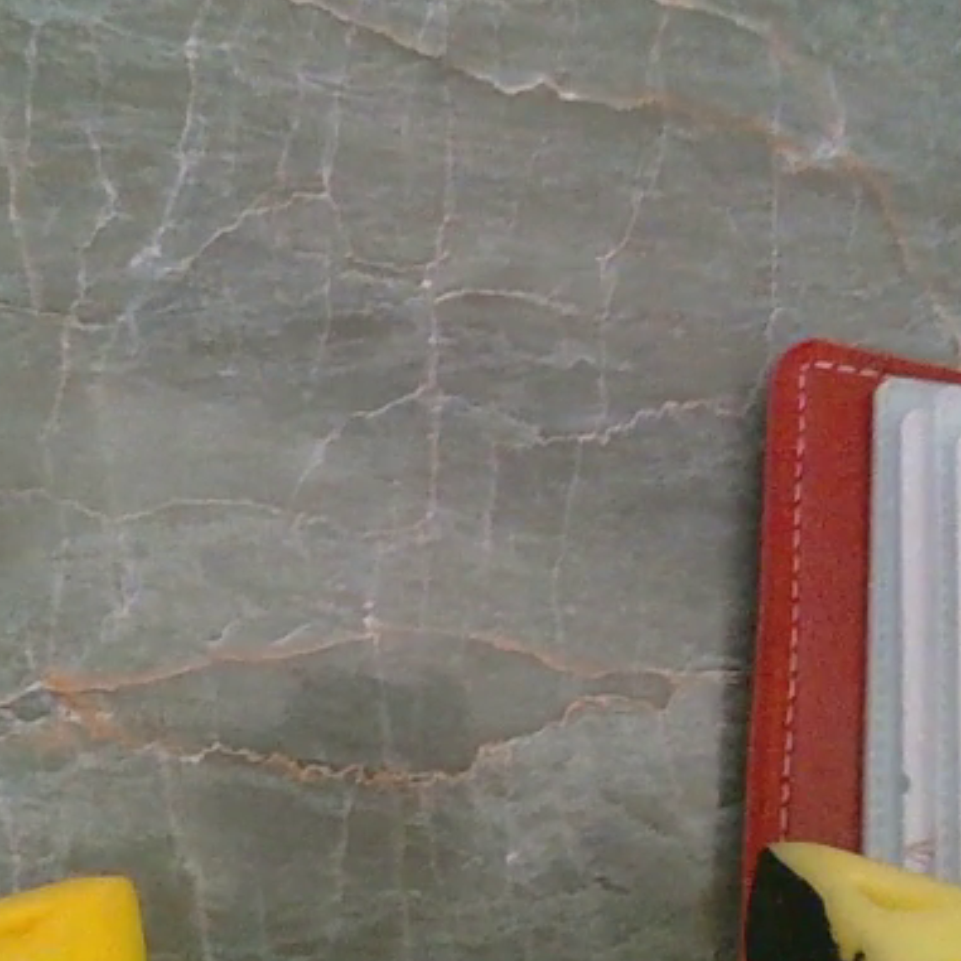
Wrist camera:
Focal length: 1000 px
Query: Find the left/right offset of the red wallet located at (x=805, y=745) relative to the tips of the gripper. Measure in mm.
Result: Something like 42 mm to the right.
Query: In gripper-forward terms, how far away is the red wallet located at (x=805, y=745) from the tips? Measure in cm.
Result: Still 2.4 cm.
